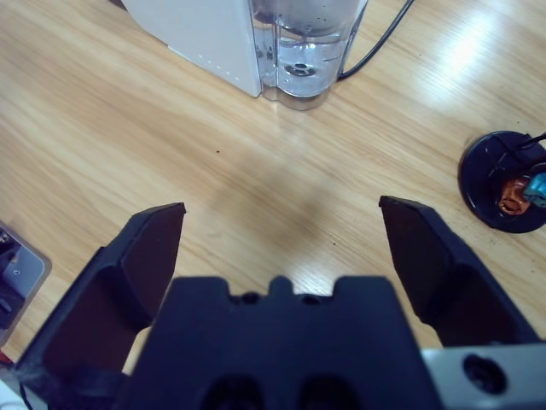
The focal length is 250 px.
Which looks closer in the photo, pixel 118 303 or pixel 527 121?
pixel 118 303

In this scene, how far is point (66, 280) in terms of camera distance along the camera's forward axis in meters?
0.262

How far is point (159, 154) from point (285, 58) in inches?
6.54

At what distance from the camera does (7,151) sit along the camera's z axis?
0.282 m

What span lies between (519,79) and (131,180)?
461mm

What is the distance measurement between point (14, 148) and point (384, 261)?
1.427ft

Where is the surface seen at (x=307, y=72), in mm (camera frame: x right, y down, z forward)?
(24, -128, 224)

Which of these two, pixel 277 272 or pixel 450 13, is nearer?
pixel 277 272

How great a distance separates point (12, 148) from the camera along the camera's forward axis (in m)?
0.283

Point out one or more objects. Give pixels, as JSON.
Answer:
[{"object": "clear water tank", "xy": [306, 47]}, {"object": "black cable", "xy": [379, 45]}]

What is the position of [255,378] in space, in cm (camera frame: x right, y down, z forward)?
(-0.4, 2.6, 4.0)

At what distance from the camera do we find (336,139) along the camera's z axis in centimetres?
28.0

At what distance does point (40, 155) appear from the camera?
281 millimetres

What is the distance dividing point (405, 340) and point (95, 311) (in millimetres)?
75

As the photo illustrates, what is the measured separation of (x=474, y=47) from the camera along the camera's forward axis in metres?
0.293

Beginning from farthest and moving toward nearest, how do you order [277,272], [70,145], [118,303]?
[70,145]
[277,272]
[118,303]

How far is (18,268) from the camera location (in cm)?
25.7

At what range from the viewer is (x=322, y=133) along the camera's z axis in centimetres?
28.1
